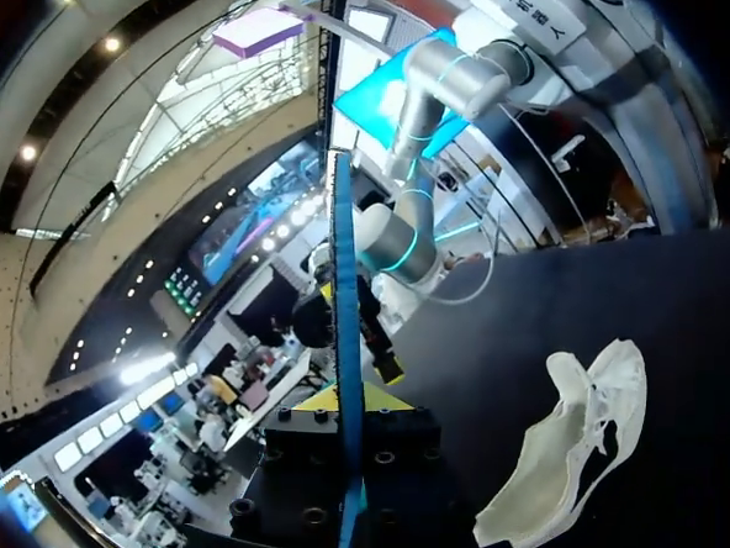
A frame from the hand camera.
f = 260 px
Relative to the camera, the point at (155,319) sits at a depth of 5.57 m.
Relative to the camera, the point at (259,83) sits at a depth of 4.20 m.
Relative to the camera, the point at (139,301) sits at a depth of 5.07 m.
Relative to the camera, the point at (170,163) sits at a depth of 4.25 m.
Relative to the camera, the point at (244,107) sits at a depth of 4.53 m.
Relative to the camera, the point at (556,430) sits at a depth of 0.17 m.
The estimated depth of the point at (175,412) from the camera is 4.29 m.
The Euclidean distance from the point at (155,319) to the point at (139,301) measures 0.75 m.
